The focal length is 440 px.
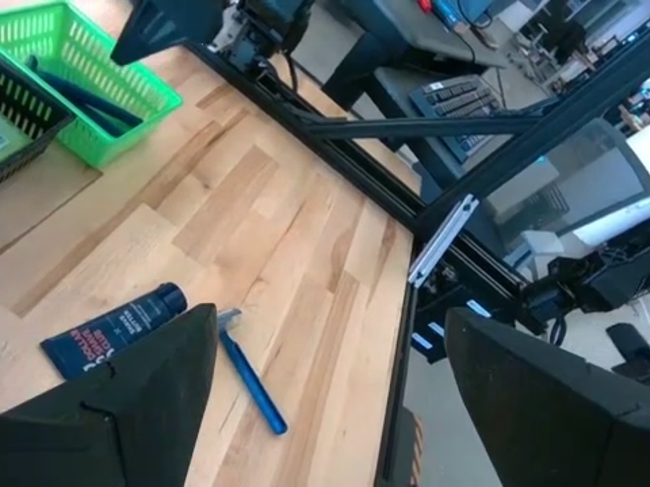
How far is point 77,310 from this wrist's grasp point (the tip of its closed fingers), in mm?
284

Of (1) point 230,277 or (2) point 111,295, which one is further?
(1) point 230,277

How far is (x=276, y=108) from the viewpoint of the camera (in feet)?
2.041

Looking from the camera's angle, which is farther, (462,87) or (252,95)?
(462,87)

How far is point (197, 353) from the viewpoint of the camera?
0.086 meters

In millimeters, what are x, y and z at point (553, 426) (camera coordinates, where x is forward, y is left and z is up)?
(73, -37, -30)

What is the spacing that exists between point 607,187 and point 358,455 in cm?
165.1

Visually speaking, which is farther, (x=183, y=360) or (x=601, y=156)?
(x=601, y=156)

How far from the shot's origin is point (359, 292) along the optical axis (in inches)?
21.09

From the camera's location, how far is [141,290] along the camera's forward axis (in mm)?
360

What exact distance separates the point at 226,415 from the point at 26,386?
0.147 meters

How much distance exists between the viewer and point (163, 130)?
0.479 metres

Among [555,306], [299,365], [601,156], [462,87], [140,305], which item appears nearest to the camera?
[140,305]

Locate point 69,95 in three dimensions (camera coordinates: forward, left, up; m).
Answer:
(0.397, 0.242, 0.141)

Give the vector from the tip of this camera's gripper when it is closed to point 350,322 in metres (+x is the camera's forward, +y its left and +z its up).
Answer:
(0.387, -0.025, -0.069)

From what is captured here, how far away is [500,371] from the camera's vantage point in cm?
8.6

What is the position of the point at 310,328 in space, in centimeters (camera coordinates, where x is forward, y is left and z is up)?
(45.7, 1.6, -8.8)

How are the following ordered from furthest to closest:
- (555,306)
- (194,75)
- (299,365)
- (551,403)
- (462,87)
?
(462,87) > (555,306) > (194,75) > (299,365) > (551,403)

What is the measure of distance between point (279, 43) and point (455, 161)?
367 mm

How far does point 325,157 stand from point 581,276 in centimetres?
41.8

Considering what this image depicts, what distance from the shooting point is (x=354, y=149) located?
0.668 m

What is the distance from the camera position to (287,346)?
0.425 meters

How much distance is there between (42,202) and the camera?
34.4 cm

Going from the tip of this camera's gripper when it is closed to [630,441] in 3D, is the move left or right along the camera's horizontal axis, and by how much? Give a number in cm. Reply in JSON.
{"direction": "right", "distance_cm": 3.8}

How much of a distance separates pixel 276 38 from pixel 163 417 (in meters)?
0.576

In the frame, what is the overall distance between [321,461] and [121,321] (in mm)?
210

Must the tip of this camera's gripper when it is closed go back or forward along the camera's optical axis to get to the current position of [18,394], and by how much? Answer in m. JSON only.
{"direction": "forward", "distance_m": 0.158}
